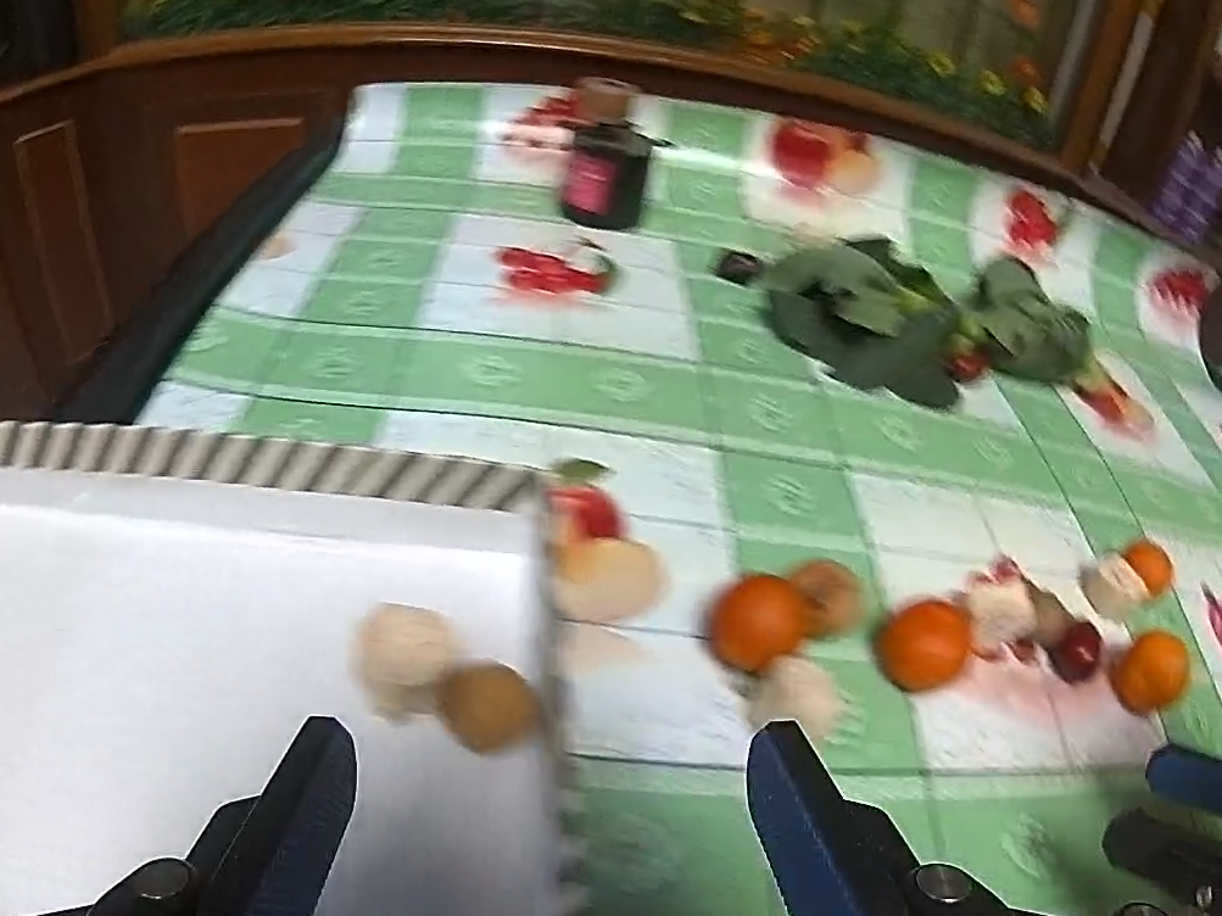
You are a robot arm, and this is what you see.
Prompt: Which way does the brown fruit at (491, 707) need to move relative to the camera to reach the dark jar at (604, 168), farther or closer?
A. closer
B. farther
Response: B

Prompt: From the camera's point of view, does the dark jar at (604, 168) need to move closer or farther to get to the pale fruit at (406, 655)?
A. farther
B. closer
Response: B

Prompt: which way does the dark jar at (604, 168) move in the image to get to the pale fruit at (406, 655), up or down?
A. up
B. down
Response: B

Prompt: In the wrist camera image, does the pale fruit at (406, 655) need to be moved right or left to be at the dark jar at (604, 168)?
A. right
B. left
Response: A

Prompt: Down or up in the picture: which way must the brown fruit at (491, 707) go to end up at the dark jar at (604, 168)?
A. down
B. up
Response: B

